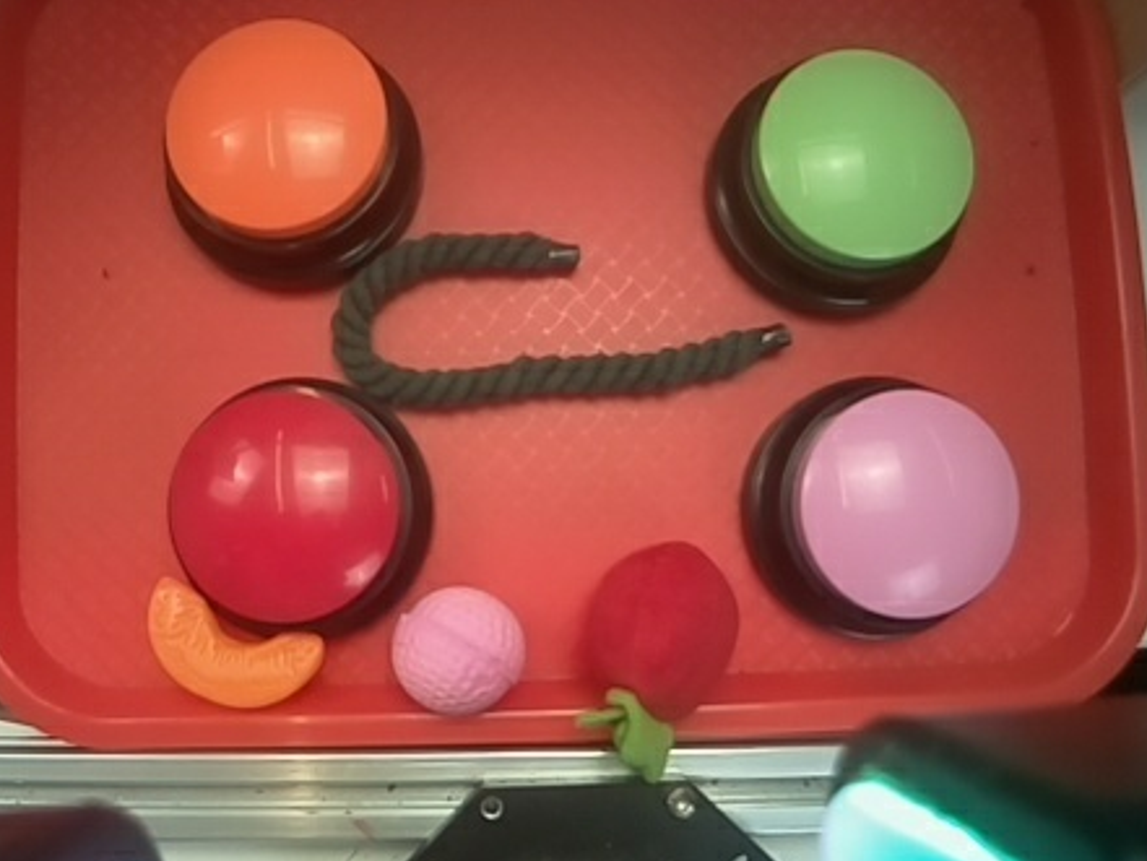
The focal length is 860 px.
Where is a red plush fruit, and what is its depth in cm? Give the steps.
Position in the image: (659, 641)
Edge pixels: (599, 726), (707, 557)
Apparent size = sqrt((707 - 599)^2 + (726 - 557)^2) = 201 px
True size: about 6.1 cm
Depth = focal length * true size / apparent size = 860 * 6.1 / 201 = 26.1 cm
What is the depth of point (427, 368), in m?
0.29
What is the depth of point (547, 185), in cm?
29.5
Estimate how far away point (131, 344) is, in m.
0.29
